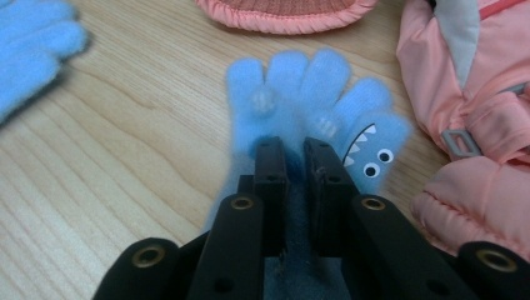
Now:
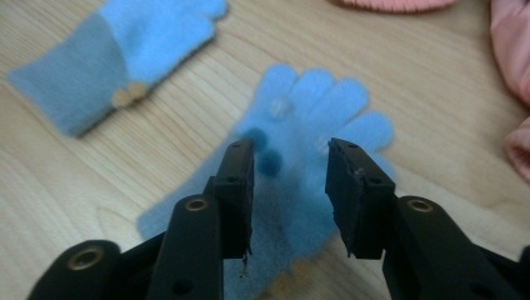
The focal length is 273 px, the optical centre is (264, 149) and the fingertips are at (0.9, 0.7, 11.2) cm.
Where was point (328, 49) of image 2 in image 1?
[206, 86]
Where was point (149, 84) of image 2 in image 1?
out of view
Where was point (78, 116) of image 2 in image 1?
out of view
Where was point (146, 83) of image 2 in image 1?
out of view
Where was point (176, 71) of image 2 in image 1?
[6, 126]
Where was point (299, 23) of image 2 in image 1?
[176, 54]
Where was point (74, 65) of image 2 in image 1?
out of view
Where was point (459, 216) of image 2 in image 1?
out of view
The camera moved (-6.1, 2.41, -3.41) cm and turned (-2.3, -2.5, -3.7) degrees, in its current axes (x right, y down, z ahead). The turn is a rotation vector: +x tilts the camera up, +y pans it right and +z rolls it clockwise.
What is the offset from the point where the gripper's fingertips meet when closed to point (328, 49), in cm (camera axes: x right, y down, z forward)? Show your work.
Same point in image 1: (206, 86)
Lens distortion: small
With the camera's turn undone = (206, 86) rotated by (2.3, 2.5, 3.7) degrees = (222, 72)
Disparity in x = 222 - 328 = -106 px
Pixels from centre = 222 - 264 = -42 px
Depth = (focal length * move right - pixels from centre * move ahead) / disparity = (273 * (-6.1) - (-42) * (-3.41)) / (-106) = (-1665.3 - 143.22) / (-106) = -1808.52 / (-106) = 17.1 cm
Right of the camera = (x - centre x) * depth / focal length = (328 - 264) * 17.1 / 273 = 4.0 cm
Down from the camera = (y - centre y) * depth / focal length = (49 - 149) * 17.1 / 273 = -6.3 cm
Offset = (right, down, depth) - fingertips = (4.0, -6.3, 17.1) - (0.9, 0.7, 11.2) = (3.1, -7.0, 5.9) cm
Between the fingers? no
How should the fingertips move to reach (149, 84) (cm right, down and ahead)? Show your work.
Same point in image 1: out of view, so can't triangulate
Depth by eye ≈ 15.3 cm
Right of the camera = (x - centre x) * depth / focal length = (149 - 264) * 15.3 / 273 = -6.4 cm
Down from the camera = (y - centre y) * depth / focal length = (84 - 149) * 15.3 / 273 = -3.6 cm
Offset = (right, down, depth) - fingertips = (-6.4, -3.6, 15.3) - (0.9, 0.7, 11.2) = (-7.3, -4.3, 4.1) cm
Between the fingers? no
